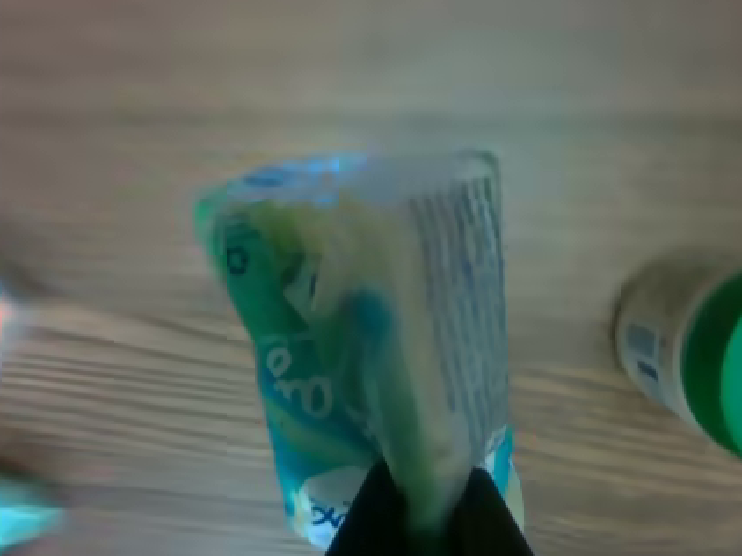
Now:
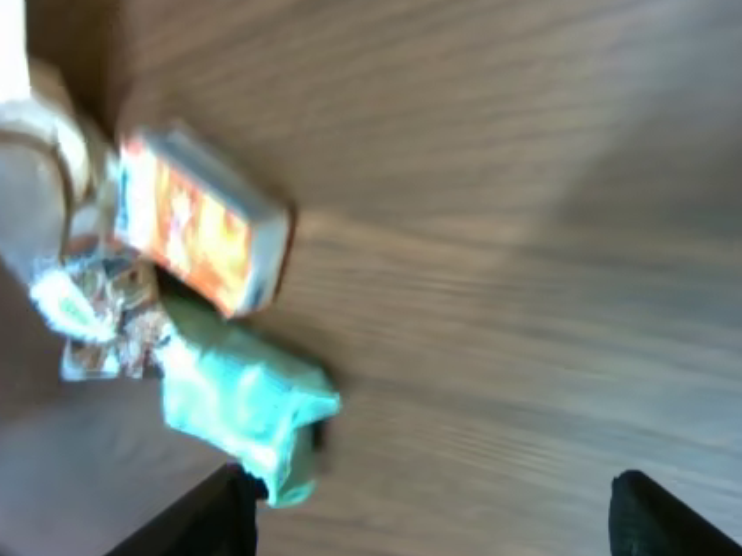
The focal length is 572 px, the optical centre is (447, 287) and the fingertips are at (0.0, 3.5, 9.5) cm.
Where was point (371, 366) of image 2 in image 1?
[96, 472]
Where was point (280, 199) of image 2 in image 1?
[7, 278]
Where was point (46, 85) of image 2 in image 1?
out of view
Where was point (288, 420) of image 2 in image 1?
out of view
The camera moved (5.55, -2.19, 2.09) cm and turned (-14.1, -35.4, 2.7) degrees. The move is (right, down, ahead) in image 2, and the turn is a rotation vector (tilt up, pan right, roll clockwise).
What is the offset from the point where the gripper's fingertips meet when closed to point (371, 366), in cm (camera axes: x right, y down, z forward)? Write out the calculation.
In image 1: (96, 472)
Lens distortion: small
Without the rotation = (96, 472) rotated by (14.1, 35.4, -2.7) degrees = (497, 312)
Shift in x = 497 - 371 = 126 px
Pixels from centre = 497 - 447 = 50 px
Depth = (focal length × move right - pixels from centre × move ahead) / shift = (572 × 5.55 - 50 × 2.09) / 126 = (3174.6 - 104.5) / 126 = 3070.1 / 126 = 24.4 cm
Right of the camera = (x - centre x) × depth / focal length = (371 - 447) × 24.4 / 572 = -3.2 cm
Down from the camera = (y - centre y) × depth / focal length = (366 - 287) × 24.4 / 572 = 3.4 cm
Offset = (right, down, depth) - fingertips = (-3.2, 3.4, 24.4) - (0.0, 3.5, 9.5) = (-3.2, -0.1, 14.9) cm
Between the fingers? no
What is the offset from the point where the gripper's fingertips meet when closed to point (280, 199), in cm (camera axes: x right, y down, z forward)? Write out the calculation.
In image 1: (7, 278)
Lens distortion: small
Without the rotation = (7, 278) rotated by (14.1, 35.4, -2.7) degrees = (418, 157)
Shift in x = 418 - 280 = 138 px
Pixels from centre = 418 - 447 = -29 px
Depth = (focal length × move right - pixels from centre × move ahead) / shift = (572 × 5.55 - (-29) × 2.09) / 138 = (3174.6 - (-60.61)) / 138 = 3235.21 / 138 = 23.4 cm
Right of the camera = (x - centre x) × depth / focal length = (280 - 447) × 23.4 / 572 = -6.8 cm
Down from the camera = (y - centre y) × depth / focal length = (199 - 287) × 23.4 / 572 = -3.6 cm
Offset = (right, down, depth) - fingertips = (-6.8, -3.6, 23.4) - (0.0, 3.5, 9.5) = (-6.8, -7.1, 13.9) cm
Between the fingers? no
